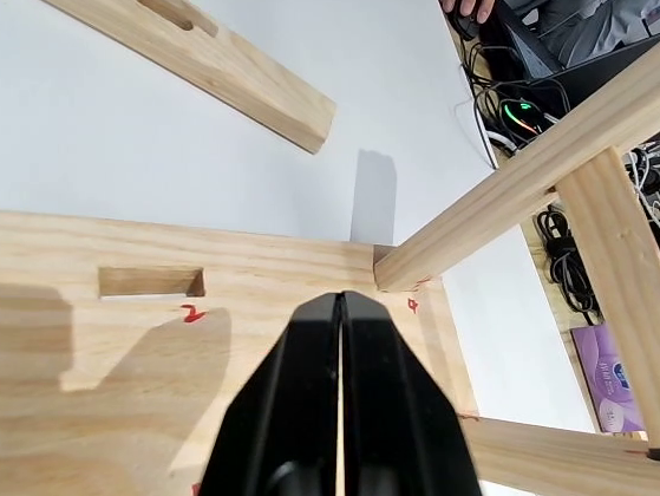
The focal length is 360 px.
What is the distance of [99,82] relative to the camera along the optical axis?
0.186 metres

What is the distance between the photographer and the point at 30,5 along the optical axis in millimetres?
180

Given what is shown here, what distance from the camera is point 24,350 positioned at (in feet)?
0.348

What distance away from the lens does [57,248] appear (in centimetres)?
12.3

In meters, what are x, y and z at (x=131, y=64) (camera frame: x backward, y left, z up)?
(-0.201, 0.104, 0.096)

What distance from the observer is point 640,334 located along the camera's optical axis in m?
0.133

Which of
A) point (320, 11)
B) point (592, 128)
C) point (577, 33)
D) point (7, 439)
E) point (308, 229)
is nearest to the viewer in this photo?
point (7, 439)

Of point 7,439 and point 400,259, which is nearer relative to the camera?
point 7,439

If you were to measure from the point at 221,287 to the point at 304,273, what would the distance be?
0.044 metres

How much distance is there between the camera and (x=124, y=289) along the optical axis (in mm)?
141

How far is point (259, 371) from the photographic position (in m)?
0.072

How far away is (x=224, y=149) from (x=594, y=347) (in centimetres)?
45.3

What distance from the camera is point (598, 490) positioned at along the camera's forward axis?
0.423 feet

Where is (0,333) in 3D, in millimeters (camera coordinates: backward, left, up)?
(-104, 95, -25)

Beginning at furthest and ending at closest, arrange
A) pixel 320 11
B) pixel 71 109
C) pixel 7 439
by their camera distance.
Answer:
1. pixel 320 11
2. pixel 71 109
3. pixel 7 439

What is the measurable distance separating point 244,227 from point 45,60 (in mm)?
115

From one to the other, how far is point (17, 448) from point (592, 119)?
0.725 feet

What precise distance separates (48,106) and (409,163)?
0.253m

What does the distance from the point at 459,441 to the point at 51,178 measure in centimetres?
18.1

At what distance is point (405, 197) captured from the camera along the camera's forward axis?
1.002ft

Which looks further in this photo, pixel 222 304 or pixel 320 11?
pixel 320 11

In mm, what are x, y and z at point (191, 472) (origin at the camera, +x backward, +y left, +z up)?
(-118, 47, -77)

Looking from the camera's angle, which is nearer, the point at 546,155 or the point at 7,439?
the point at 7,439
